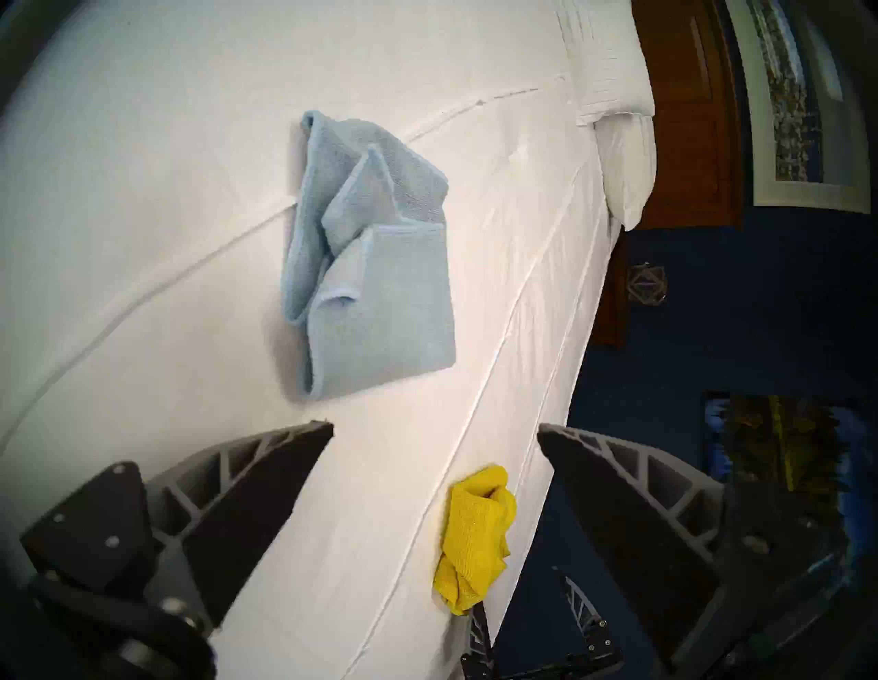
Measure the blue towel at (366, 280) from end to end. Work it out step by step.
Physical size ≈ 15.9 cm
Opposite edges: (359, 120), (371, 385)
Size in pixels = √((371 - 359)² + (385 - 120)²) = 265 px
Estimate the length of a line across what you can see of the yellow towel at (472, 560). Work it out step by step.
Physical size ≈ 15.1 cm
Opposite edges: (462, 615), (491, 466)
Size in pixels = √((491 - 462)² + (615 - 466)²) = 152 px
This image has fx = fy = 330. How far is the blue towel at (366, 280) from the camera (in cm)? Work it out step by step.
Distance from the camera = focal length × physical size / size in pixels = 330 × 15.9 / 265 = 19.8 cm
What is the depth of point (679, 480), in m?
0.066
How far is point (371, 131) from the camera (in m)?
0.192
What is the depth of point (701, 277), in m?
1.580
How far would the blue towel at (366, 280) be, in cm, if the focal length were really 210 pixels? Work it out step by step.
Distance from the camera = focal length × physical size / size in pixels = 210 × 15.9 / 265 = 12.6 cm
